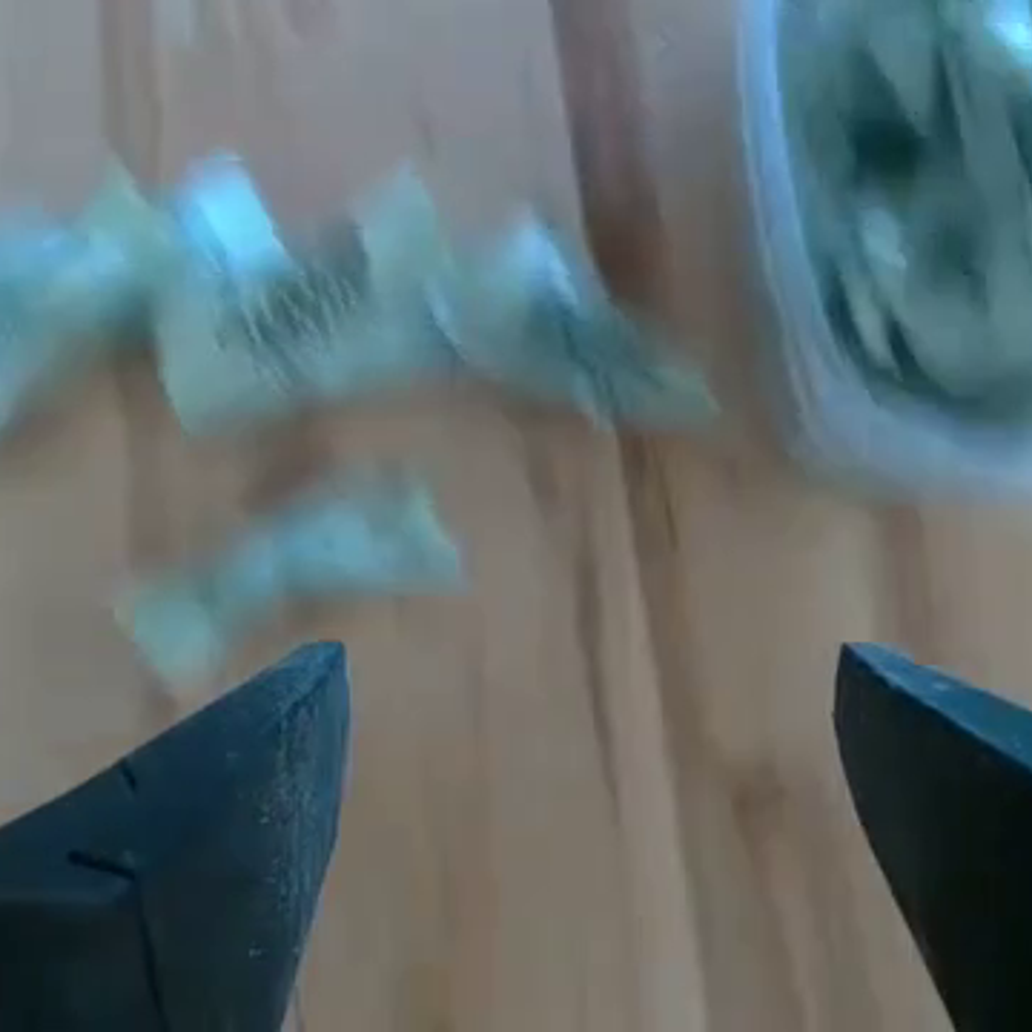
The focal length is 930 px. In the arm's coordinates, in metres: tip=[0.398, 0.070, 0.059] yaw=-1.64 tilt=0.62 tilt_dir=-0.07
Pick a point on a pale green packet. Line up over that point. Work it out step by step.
Pale green packet: pixel (359, 543)
Spot straight below the gripper: (571, 710)
Error right in the image: about -0.039 m
Error up in the image: about 0.031 m
Image right, in the arm's axes = (cos(yaw), sin(yaw)) = (cos(-1.64), sin(-1.64)) = (-0.069, -0.998)
Image up, in the arm's axes = (-sin(yaw), cos(yaw)) = (0.998, -0.069)
Move = error right * image right + error up * image up = -0.039 * (-0.069, -0.998) + 0.031 * (0.998, -0.069) = (0.034, 0.037) m
Goal = tip + move = (0.398, 0.070) + (0.034, 0.037) = (0.432, 0.107) m
Distance to move = sqrt(0.034^2 + 0.037^2) = 0.050 m
Already lined up (within 0.02 m)? 0.050 >= 0.02, so no
